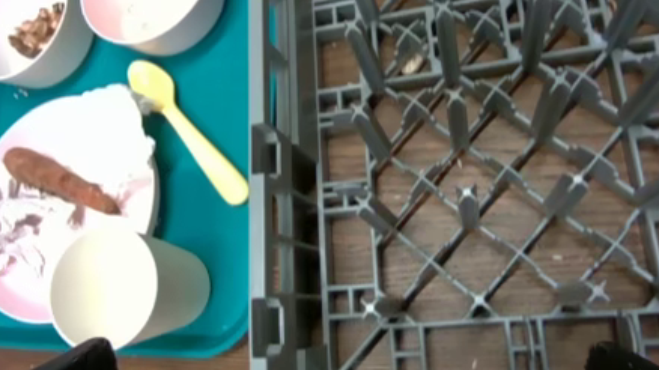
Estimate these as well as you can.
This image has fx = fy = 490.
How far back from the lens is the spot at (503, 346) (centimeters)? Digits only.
29.6

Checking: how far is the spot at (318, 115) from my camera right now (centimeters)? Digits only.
35.8

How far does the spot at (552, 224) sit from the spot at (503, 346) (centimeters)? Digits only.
8.3

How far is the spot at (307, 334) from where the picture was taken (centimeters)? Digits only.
31.2

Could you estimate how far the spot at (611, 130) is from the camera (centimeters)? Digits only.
30.9

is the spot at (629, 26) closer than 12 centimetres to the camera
no

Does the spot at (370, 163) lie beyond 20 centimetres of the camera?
yes

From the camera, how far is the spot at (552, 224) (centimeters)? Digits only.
30.7

